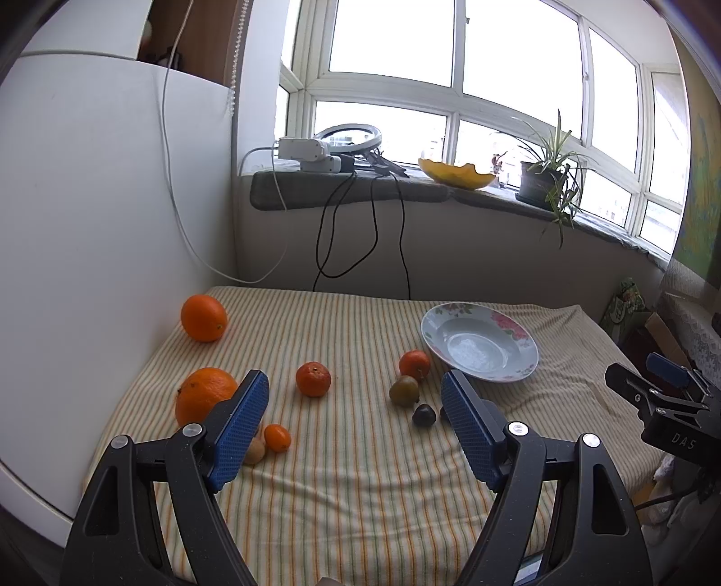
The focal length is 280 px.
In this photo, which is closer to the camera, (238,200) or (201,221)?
(201,221)

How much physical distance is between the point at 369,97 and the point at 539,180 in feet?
2.864

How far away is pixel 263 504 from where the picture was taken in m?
0.171

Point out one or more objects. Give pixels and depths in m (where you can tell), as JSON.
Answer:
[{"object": "ring light", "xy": [349, 137]}, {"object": "flowered plate", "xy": [518, 333], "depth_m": 0.372}, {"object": "tangerine", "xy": [313, 379], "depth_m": 0.281}, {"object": "windowsill", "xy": [343, 191], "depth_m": 0.533}, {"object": "big orange", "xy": [203, 395], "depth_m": 0.199}, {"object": "brownish kiwi-like fruit", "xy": [255, 451]}]

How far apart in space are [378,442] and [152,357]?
0.314m

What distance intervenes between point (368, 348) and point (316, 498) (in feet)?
0.709

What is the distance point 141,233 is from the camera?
269 mm

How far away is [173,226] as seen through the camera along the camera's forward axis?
343mm

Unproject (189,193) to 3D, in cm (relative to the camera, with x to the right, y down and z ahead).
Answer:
(-27.3, -17.3, 37.0)

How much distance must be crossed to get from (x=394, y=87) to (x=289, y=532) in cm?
145.2

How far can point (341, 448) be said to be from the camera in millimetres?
233

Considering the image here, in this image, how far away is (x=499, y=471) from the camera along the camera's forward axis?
0.192ft

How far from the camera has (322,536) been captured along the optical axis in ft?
0.507

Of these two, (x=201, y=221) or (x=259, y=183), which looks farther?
(x=259, y=183)

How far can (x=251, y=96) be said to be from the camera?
486 mm

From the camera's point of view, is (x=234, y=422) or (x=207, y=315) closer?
(x=234, y=422)

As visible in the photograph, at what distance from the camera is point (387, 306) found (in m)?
0.467

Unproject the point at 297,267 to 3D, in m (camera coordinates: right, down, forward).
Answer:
(-0.130, -0.072, 0.606)
